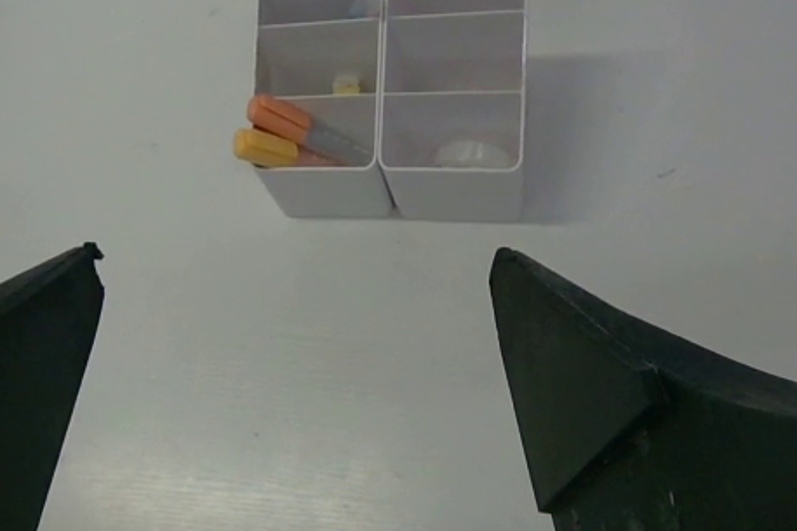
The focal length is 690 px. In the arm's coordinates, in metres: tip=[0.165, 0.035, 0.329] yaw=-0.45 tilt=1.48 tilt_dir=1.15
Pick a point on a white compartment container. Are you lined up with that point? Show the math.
White compartment container: at (453, 53)
Where the gripper would land, going straight down: (464, 504)
Error right in the picture ≈ 0.033 m
Error up in the picture ≈ 0.283 m
Picture right, in the arm's axes = (cos(yaw), sin(yaw)) = (cos(-0.45), sin(-0.45)) = (0.900, -0.435)
Picture up, in the arm's axes = (-sin(yaw), cos(yaw)) = (0.435, 0.900)
Move = error right · picture right + error up · picture up = 0.033 · (0.900, -0.435) + 0.283 · (0.435, 0.900) = (0.153, 0.240) m
New position = tip + move = (0.165, 0.035) + (0.153, 0.240) = (0.318, 0.275) m
Distance to move = √(0.153² + 0.240²) = 0.285 m
Lined up (within 0.02 m)? 0.285 ≥ 0.02, so no
